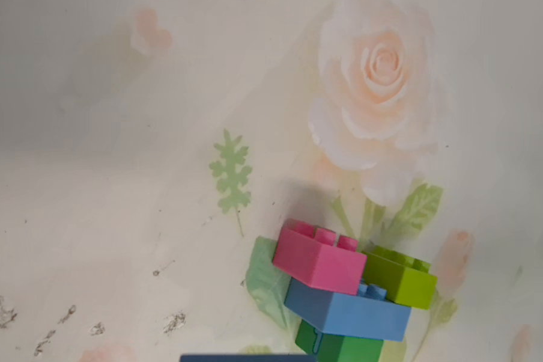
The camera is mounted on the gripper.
Give me the depth of the pink brick. Answer in millimetres. No need to be exact.
Answer: About 186mm.
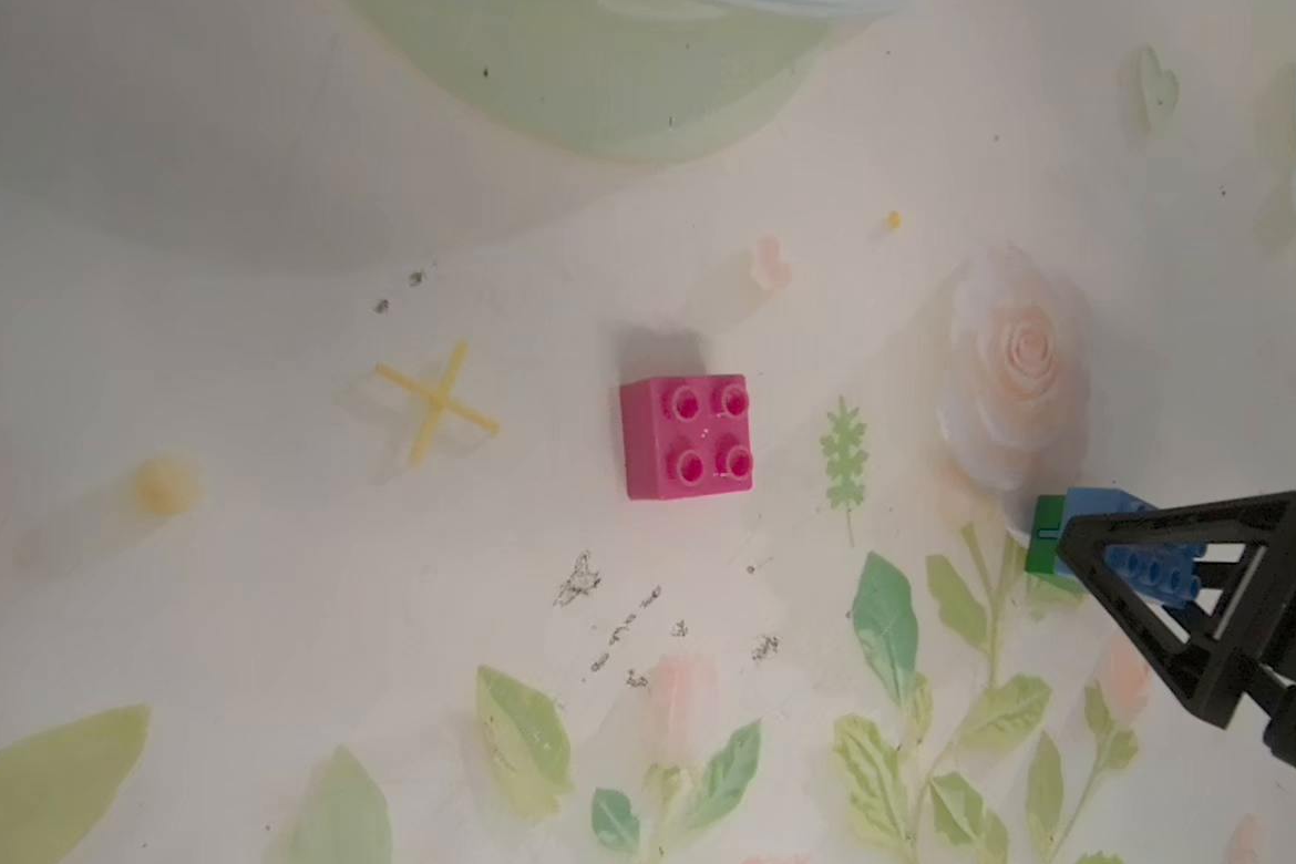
Give me the depth of the pink cube-like studded brick. Answer in millimetres. No need to be exact.
Answer: About 203mm.
